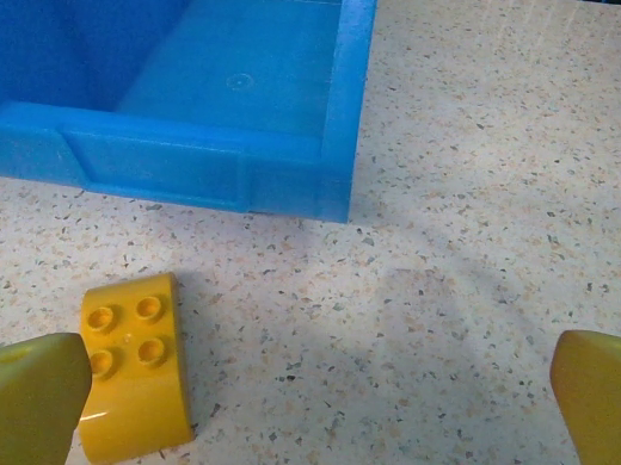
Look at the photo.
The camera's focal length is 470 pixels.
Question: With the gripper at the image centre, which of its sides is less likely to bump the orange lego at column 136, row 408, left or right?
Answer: Right

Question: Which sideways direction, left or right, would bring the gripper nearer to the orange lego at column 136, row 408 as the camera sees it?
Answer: Left

